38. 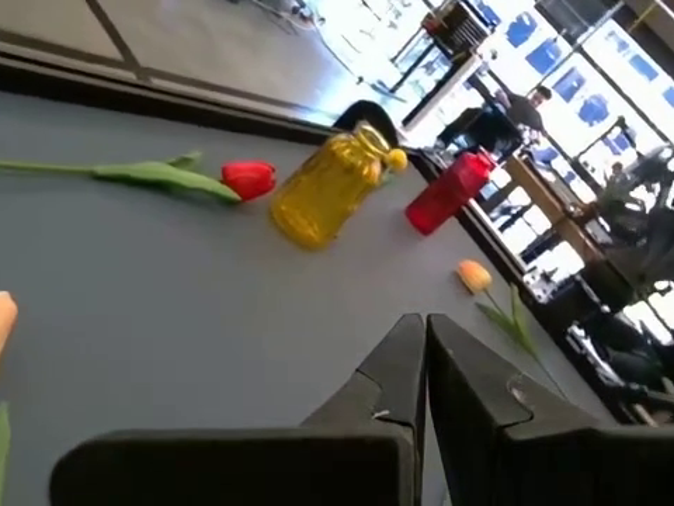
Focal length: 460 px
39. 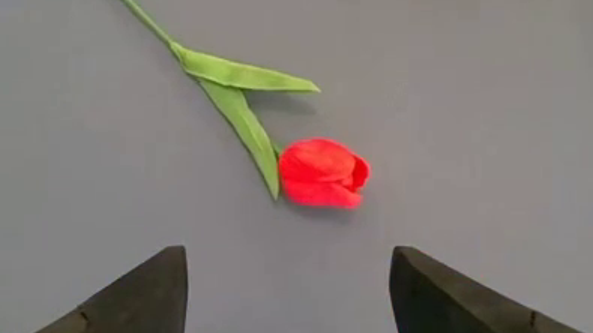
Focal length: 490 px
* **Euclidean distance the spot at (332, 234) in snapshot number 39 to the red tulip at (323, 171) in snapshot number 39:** 43 millimetres
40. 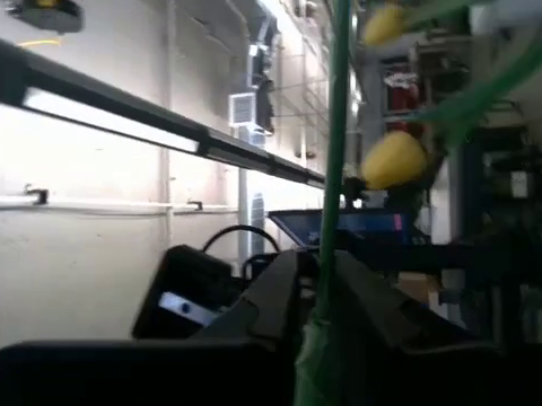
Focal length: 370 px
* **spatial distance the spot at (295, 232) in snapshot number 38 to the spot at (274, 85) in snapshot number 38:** 2738 millimetres
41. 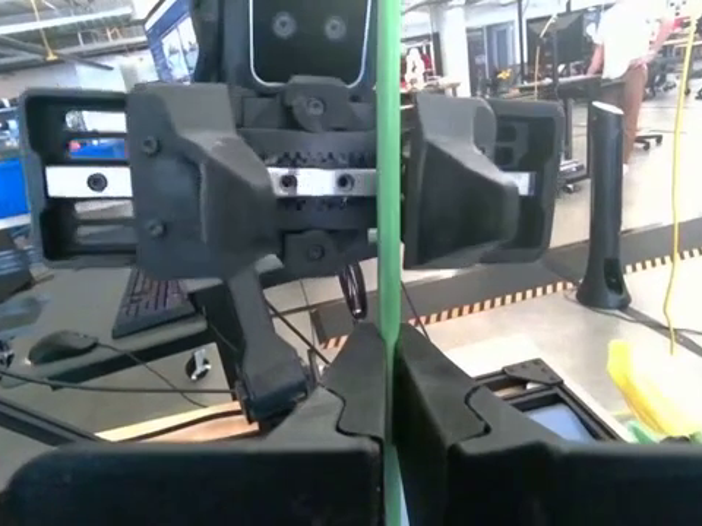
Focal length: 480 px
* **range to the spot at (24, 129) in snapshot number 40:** 2209 millimetres
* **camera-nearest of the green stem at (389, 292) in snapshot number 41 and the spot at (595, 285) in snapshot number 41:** the green stem at (389, 292) in snapshot number 41
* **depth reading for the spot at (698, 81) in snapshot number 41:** 4890 millimetres
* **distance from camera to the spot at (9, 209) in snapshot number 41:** 1863 millimetres
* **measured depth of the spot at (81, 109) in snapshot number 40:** 1487 millimetres
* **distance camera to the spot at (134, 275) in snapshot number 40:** 2988 millimetres
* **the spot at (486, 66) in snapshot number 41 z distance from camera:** 4709 millimetres
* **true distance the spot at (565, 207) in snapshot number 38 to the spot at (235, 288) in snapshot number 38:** 2014 millimetres
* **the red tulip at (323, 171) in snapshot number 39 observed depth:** 247 millimetres
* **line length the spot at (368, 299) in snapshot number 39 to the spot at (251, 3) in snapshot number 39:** 189 millimetres
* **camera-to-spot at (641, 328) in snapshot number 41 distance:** 2268 millimetres
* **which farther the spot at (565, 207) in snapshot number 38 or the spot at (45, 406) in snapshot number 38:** the spot at (565, 207) in snapshot number 38
